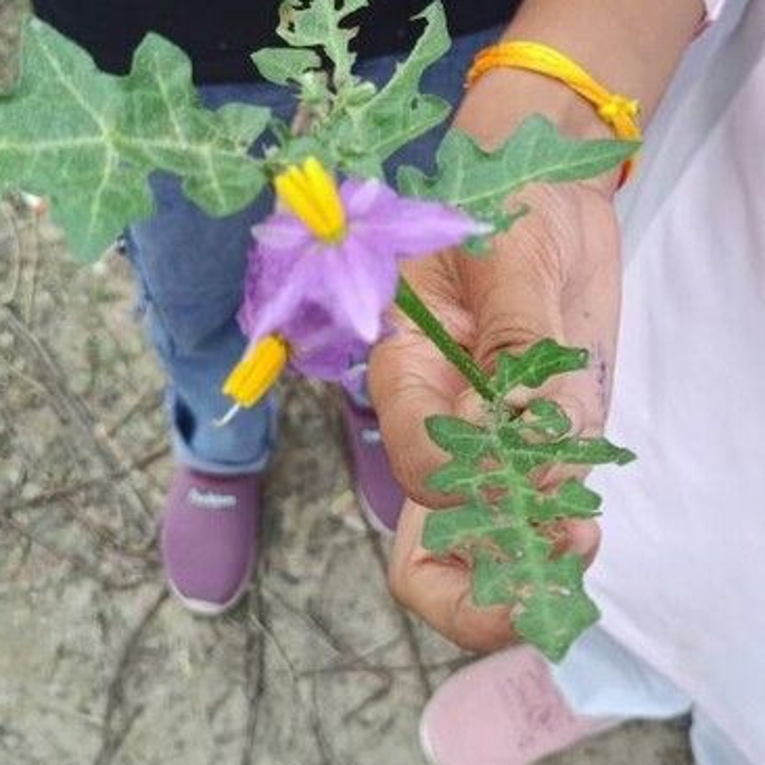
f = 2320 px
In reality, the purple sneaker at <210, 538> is eight centimetres wide.
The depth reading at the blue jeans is one hundred sixty-six centimetres.
